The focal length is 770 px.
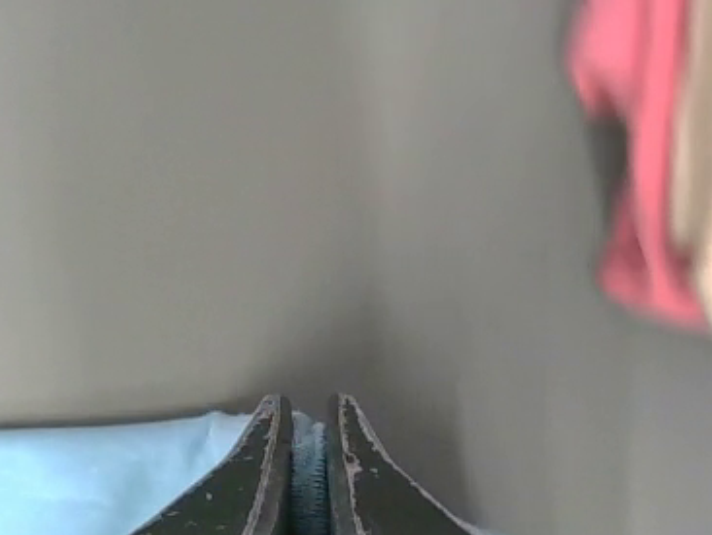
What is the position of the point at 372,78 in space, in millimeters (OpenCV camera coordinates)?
(5, -55, 225)

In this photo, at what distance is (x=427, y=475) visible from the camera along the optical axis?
23.2 centimetres

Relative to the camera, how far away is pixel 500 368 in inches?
8.96

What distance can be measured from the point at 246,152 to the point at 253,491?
149 mm

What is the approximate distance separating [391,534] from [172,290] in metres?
0.16

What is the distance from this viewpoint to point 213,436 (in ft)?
0.77

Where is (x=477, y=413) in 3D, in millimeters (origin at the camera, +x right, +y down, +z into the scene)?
(37, 44, 229)

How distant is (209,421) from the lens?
0.23 metres

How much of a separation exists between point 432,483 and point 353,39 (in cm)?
13.5

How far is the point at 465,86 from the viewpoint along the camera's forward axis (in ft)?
0.73

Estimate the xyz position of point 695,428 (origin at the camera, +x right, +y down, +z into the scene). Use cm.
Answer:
(10.0, 4.8, 22.5)

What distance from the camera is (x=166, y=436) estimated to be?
0.24 metres

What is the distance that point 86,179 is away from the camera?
0.768 feet

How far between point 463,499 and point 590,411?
0.152 feet

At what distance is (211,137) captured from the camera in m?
0.23

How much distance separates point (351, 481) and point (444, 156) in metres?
0.14

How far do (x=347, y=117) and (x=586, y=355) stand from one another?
9.9 cm

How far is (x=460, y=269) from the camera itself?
0.23m
